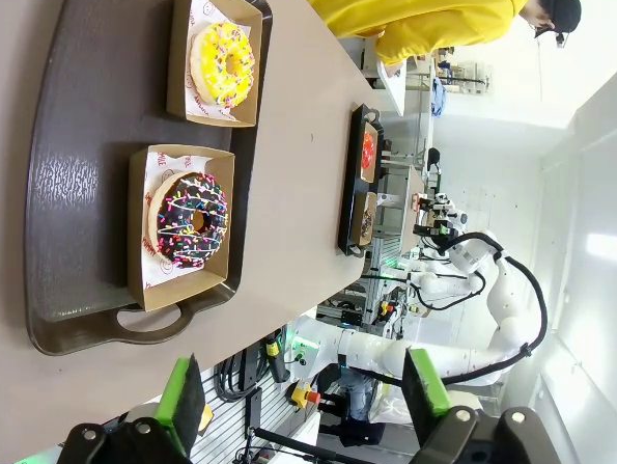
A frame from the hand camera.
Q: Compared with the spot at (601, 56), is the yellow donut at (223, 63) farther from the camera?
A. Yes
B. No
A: B. No
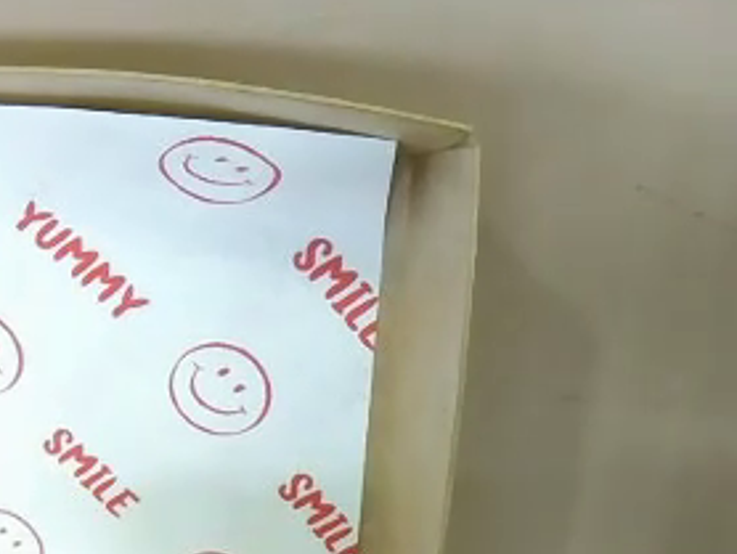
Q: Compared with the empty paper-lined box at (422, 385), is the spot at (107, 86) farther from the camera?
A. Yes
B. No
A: B. No
